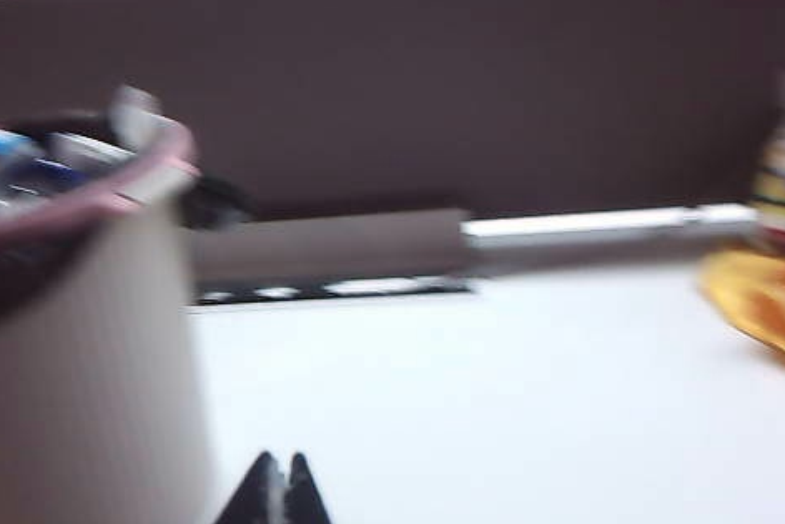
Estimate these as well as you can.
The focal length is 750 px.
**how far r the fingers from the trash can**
about 37.3 cm

